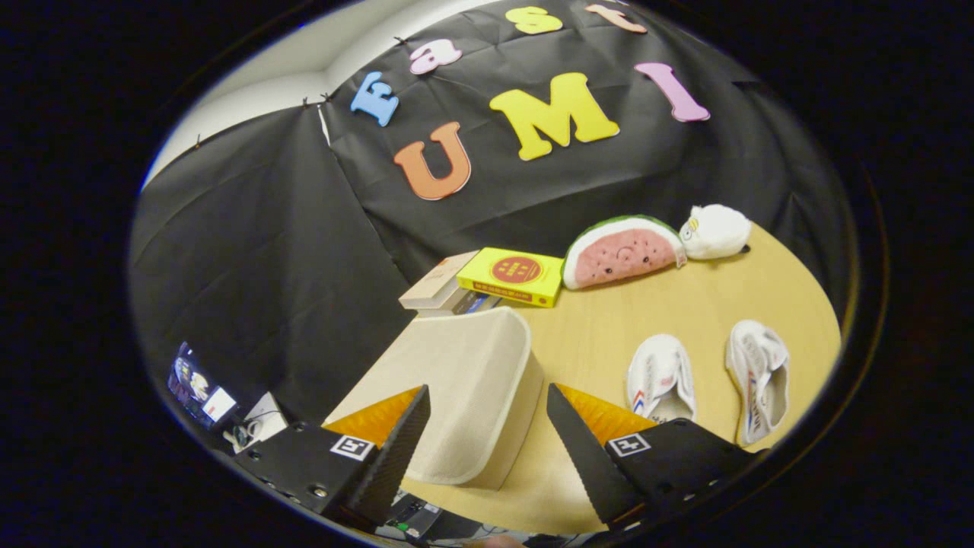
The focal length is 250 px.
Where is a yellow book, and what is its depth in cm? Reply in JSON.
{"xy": [511, 276], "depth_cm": 61.9}
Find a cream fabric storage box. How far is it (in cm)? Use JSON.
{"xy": [464, 392], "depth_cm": 22.5}
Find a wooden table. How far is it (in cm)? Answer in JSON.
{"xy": [685, 304], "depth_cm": 37.1}
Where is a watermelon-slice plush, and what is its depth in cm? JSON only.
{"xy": [620, 253], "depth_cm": 49.1}
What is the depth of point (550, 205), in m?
0.776
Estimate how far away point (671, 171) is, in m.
0.558
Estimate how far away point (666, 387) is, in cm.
20.5
